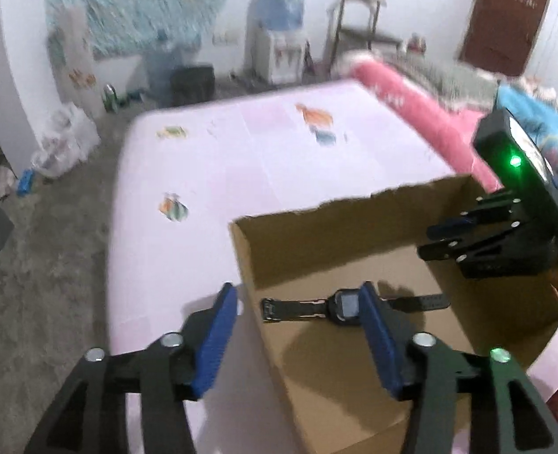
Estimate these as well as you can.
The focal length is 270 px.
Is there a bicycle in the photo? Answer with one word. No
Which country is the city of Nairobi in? Nairobi is in Kenya.
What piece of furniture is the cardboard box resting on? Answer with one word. Table
Between the pale pink table at (230,170) and the spot at (421,112), which is at greater depth? Tell me briefly. the spot at (421,112)
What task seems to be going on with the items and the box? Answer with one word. Packing
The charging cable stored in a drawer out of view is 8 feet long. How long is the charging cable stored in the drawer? The charging cable is 8 feet long.
